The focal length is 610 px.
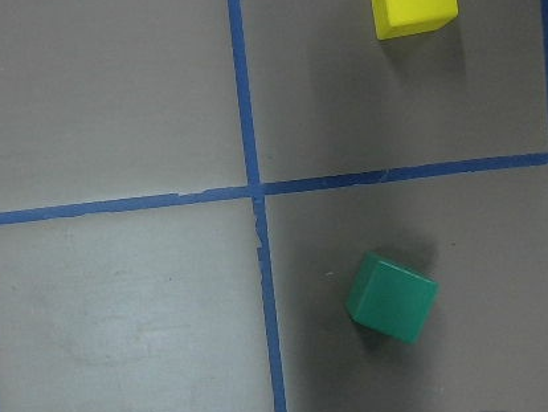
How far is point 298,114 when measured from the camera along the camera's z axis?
501 millimetres

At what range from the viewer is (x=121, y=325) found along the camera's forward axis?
0.508m

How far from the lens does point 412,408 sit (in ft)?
1.711

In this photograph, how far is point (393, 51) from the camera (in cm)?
50.1

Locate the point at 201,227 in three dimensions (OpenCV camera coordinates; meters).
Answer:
(-0.060, 0.018, 0.505)

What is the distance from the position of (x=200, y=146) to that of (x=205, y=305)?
132 mm

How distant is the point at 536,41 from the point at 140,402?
1.437 feet

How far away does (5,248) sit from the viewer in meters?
0.500

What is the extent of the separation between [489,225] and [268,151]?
0.624ft

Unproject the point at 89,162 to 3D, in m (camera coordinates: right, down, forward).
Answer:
(-0.152, -0.036, 0.497)

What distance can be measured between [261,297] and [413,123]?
18.8 cm

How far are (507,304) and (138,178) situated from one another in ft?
1.054

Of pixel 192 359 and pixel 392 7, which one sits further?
pixel 192 359

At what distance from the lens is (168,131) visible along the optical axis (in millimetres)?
498

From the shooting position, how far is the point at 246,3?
1.619 feet

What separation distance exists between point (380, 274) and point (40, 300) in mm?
279

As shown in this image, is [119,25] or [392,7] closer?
[392,7]

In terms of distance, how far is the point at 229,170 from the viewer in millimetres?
502

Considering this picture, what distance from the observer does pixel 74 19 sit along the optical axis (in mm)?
489

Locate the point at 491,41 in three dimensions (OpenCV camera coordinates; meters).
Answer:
(0.173, -0.131, 0.503)
